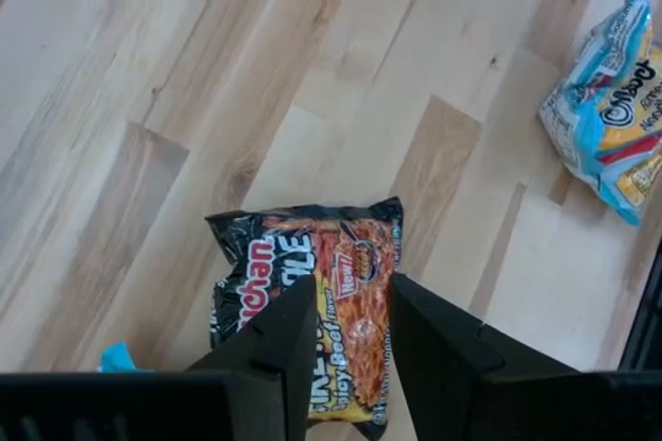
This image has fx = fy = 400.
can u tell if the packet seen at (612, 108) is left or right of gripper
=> right
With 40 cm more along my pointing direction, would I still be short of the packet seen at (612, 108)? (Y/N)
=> N
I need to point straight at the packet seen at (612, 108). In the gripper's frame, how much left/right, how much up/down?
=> right by 19.2 cm; up by 3.9 cm
